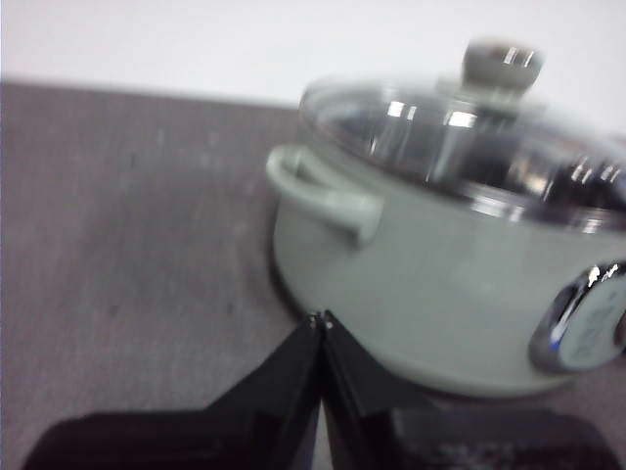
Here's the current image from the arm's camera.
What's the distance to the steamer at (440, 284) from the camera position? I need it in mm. Close to 215 millimeters.
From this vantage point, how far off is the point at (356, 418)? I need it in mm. Roughly 77 millimeters.
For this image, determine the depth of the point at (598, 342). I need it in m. Looks like 0.228 meters.
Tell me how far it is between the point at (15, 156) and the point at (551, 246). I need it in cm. I get 47.3 centimeters.
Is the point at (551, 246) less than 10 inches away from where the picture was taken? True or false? True.
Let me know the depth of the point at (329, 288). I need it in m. Around 0.253 meters.
